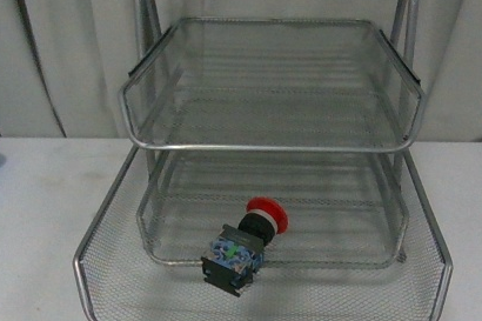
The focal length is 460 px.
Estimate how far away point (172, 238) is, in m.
0.552
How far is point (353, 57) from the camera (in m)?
0.622
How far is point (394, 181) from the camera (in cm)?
52.8
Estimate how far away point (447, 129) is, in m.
0.723
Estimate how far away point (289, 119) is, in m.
0.438
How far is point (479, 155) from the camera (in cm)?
73.3
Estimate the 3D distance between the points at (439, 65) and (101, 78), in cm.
48.4
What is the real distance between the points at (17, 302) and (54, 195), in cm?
16.6
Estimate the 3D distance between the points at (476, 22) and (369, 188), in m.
0.236
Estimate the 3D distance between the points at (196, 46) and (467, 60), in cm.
37.0
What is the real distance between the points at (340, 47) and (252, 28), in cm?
12.6
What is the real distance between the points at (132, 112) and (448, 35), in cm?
47.4
